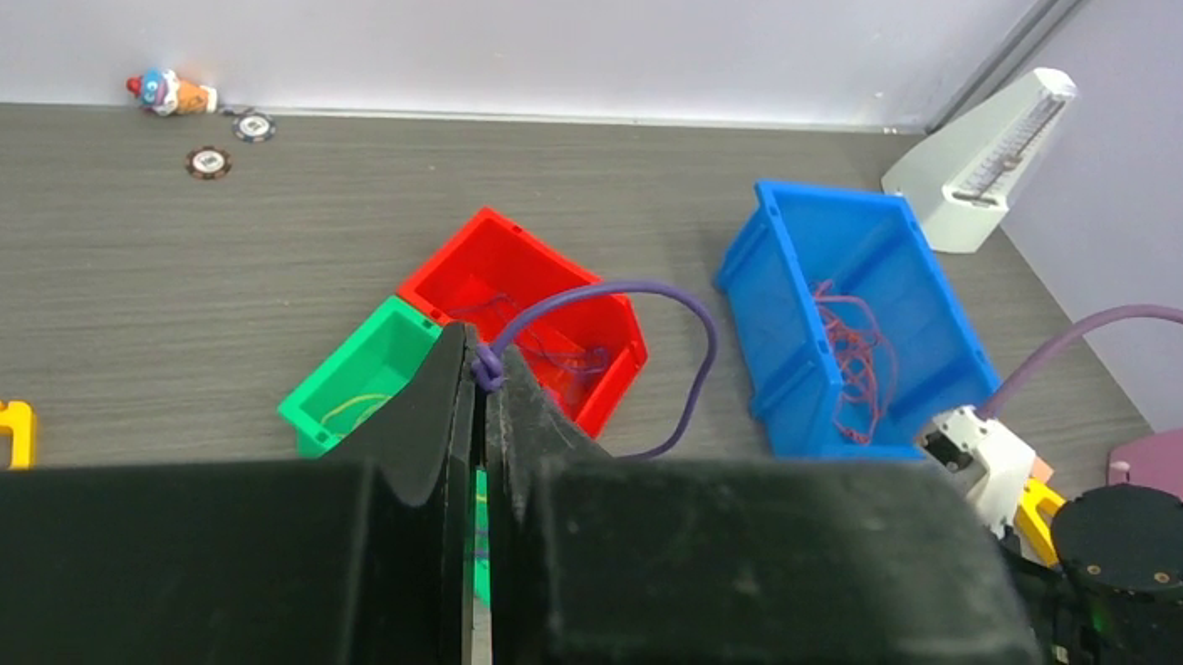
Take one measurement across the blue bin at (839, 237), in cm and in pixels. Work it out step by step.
Physical size ≈ 18.1 cm
Edge pixels: (747, 366), (938, 267)
Size in the image = sqrt((938 - 747)^2 + (366 - 267)^2) = 215 px
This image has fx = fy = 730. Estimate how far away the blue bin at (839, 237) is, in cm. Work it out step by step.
Depth = focal length * physical size / size in the image = 730 * 18.1 / 215 = 61.5 cm
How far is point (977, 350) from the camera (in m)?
0.569
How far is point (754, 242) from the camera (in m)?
0.639
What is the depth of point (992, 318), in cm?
75.7
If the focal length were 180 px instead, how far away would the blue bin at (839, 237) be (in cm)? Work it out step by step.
Depth = focal length * physical size / size in the image = 180 * 18.1 / 215 = 15.2 cm
